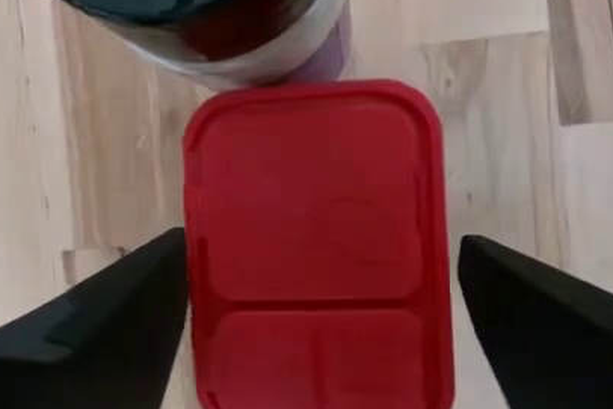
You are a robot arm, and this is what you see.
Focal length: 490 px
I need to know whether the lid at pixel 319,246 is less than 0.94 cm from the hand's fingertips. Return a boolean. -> false
